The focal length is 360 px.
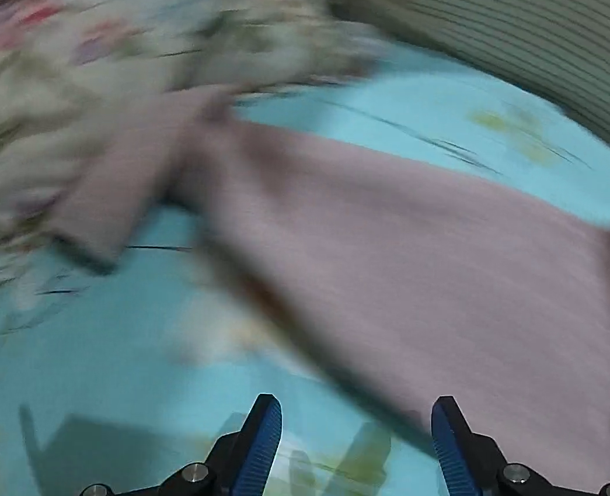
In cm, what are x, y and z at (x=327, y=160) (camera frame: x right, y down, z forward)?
(1.2, -5.1, 20.3)

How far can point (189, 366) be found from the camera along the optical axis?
145 mm

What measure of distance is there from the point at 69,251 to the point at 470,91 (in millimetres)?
306

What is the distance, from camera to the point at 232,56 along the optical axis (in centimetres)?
23.2

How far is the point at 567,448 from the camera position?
0.111 metres

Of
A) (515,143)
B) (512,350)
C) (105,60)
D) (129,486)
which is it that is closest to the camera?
(129,486)

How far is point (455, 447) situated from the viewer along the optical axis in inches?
2.87

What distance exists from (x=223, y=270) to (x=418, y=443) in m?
0.120

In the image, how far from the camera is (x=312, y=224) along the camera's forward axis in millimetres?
186

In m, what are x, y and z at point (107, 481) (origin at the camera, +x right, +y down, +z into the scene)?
(-0.089, 0.093, 0.111)

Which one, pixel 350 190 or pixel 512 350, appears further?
pixel 350 190

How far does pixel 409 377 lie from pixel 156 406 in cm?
11.0

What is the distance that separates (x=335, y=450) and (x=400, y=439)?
0.027 m

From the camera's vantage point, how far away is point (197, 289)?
0.168 meters

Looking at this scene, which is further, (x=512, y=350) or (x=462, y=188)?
(x=462, y=188)

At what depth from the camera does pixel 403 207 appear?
0.620ft

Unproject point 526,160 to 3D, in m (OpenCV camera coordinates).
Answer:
(0.147, -0.066, 0.205)

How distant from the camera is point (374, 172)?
0.658 ft

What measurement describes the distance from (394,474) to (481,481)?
0.070 metres

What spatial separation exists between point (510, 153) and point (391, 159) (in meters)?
0.086

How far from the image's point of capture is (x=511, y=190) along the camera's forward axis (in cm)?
19.2

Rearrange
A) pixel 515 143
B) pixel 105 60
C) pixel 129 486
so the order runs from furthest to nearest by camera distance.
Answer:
pixel 515 143, pixel 105 60, pixel 129 486
